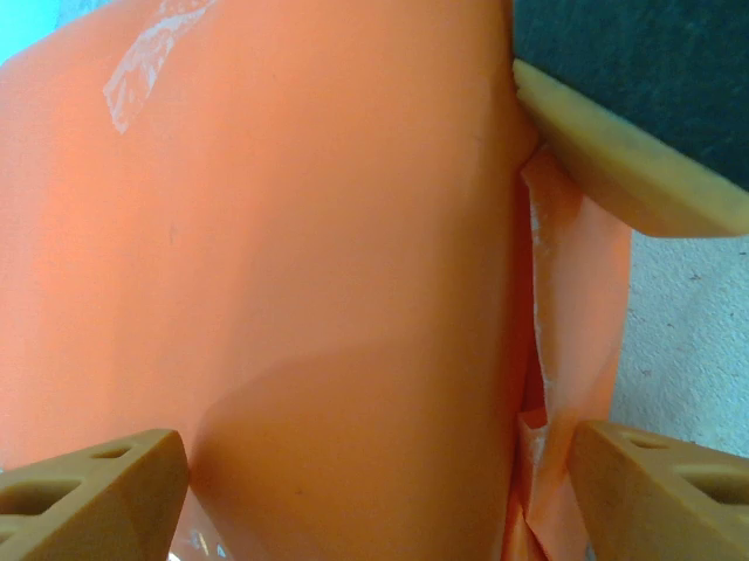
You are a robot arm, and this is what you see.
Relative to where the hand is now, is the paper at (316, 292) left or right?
left
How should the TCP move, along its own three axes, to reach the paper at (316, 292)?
left by 11 mm, up by 32 mm, forward by 6 mm
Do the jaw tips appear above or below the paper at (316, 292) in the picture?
below
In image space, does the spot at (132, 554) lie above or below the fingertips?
below
